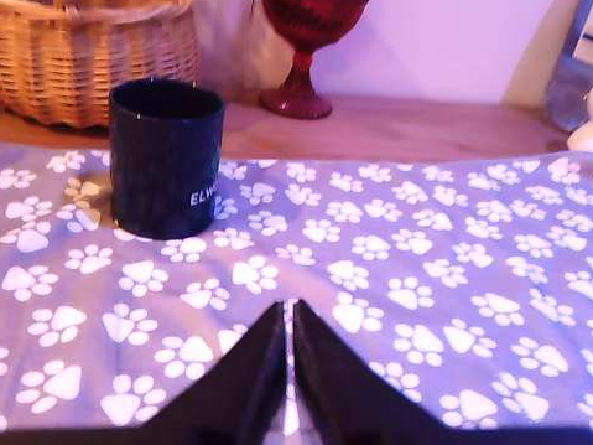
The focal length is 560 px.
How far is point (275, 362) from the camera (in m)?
0.098
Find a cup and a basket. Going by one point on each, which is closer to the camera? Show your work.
Cup: at (166, 122), depth ≈ 36.6 cm
Basket: at (58, 37), depth ≈ 48.2 cm
Depths: 36.6 < 48.2
Closer: cup
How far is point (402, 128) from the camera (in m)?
0.668
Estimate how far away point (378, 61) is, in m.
0.738
